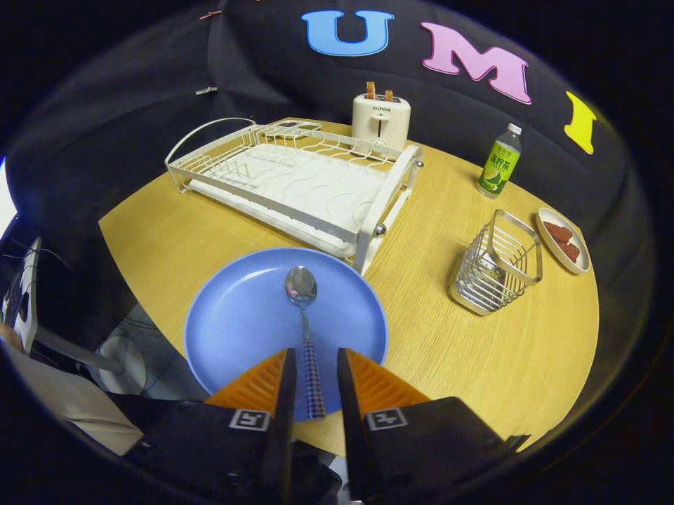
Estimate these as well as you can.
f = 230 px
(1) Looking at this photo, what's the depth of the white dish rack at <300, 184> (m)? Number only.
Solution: 0.371
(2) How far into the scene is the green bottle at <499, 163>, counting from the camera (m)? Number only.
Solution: 0.348
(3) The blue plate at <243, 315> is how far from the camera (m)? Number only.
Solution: 0.211
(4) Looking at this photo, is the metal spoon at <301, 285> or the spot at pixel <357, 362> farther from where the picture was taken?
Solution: metal spoon at <301, 285>
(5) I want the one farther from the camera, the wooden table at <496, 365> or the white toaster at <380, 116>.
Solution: white toaster
